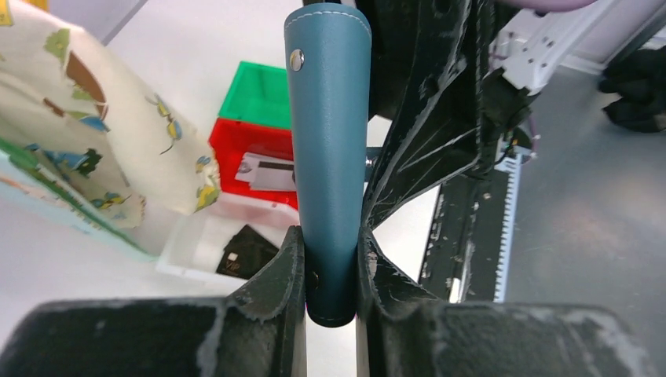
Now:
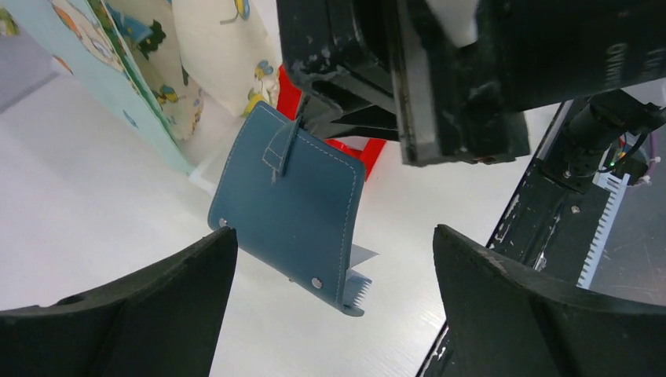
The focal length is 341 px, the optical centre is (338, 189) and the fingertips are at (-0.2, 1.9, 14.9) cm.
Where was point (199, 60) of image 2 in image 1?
[145, 183]
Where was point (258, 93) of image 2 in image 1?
[204, 187]
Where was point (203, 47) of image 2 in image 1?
[148, 174]
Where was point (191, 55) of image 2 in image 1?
[135, 180]
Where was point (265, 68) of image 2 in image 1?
[203, 161]
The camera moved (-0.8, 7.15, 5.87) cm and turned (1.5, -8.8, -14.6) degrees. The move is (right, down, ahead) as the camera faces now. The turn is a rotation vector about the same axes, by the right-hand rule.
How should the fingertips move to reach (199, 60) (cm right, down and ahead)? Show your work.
Match in image 1: (145, 183)
Lens distortion: small
Corrected for the turn = (145, 183) rotated by (-1.5, 8.8, 14.6) degrees = (215, 153)
Shift in y = 153 − 60 = 93 px
Pixels from centre = 153 − 189 = -36 px
Depth = (focal length × move down − pixels from centre × move ahead) / shift = (341 × 7.15 − (-36) × 5.87) / 93 = (2438.15 − (-211.32)) / 93 = 2649.47 / 93 = 28.5 cm
Right of the camera = (x − centre x) × depth / focal length = (199 − 338) × 28.5 / 341 = -11.6 cm
Down from the camera = (y − centre y) × depth / focal length = (60 − 189) × 28.5 / 341 = -10.8 cm
Offset = (right, down, depth) − fingertips = (-11.6, -10.8, 28.5) − (-0.2, 1.9, 14.9) = (-11.4, -12.7, 13.6) cm
Between the fingers? no
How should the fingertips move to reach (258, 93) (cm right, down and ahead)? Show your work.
Match in image 1: (204, 187)
Lens distortion: small
Corrected for the turn = (204, 187) rotated by (-1.5, 8.8, 14.6) degrees = (264, 170)
Shift in y = 170 − 93 = 77 px
Pixels from centre = 170 − 189 = -19 px
Depth = (focal length × move down − pixels from centre × move ahead) / shift = (341 × 7.15 − (-19) × 5.87) / 77 = (2438.15 − (-111.53)) / 77 = 2549.68 / 77 = 33.1 cm
Right of the camera = (x − centre x) × depth / focal length = (258 − 338) × 33.1 / 341 = -7.8 cm
Down from the camera = (y − centre y) × depth / focal length = (93 − 189) × 33.1 / 341 = -9.3 cm
Offset = (right, down, depth) − fingertips = (-7.8, -9.3, 33.1) − (-0.2, 1.9, 14.9) = (-7.6, -11.2, 18.2) cm
Between the fingers? no
